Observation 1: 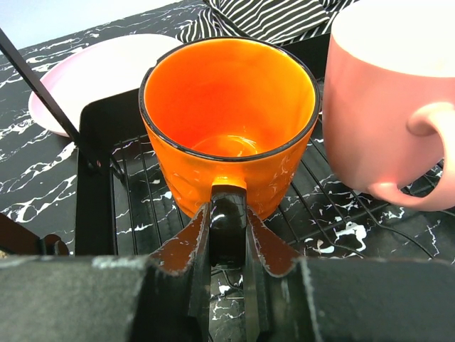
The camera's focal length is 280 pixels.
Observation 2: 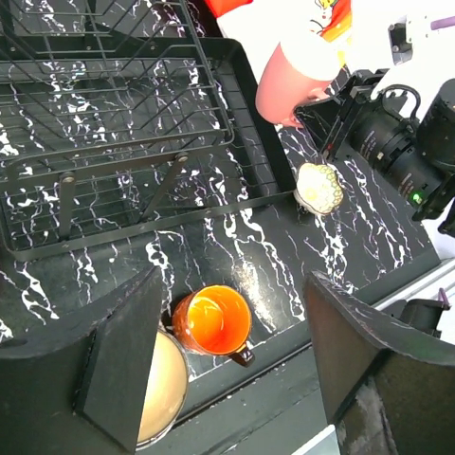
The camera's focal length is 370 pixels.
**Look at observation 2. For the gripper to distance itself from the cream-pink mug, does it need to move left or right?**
left

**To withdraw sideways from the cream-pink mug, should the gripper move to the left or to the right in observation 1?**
left

